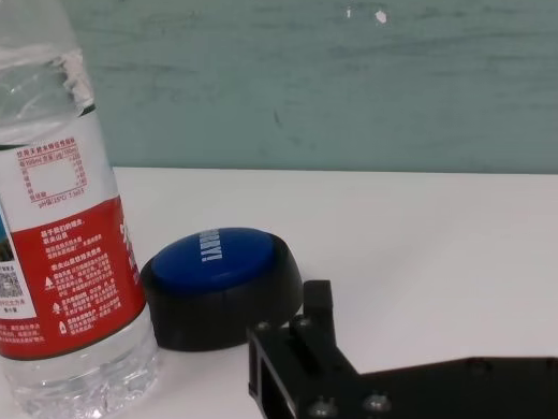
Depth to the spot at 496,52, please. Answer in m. around 0.459 metres
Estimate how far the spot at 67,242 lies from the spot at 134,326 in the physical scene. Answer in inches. around 2.0 inches
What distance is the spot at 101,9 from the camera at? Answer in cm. around 61.7 centimetres
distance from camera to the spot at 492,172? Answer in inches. around 19.5 inches
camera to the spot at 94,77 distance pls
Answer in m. around 0.655 metres
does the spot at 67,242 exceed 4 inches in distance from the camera yes
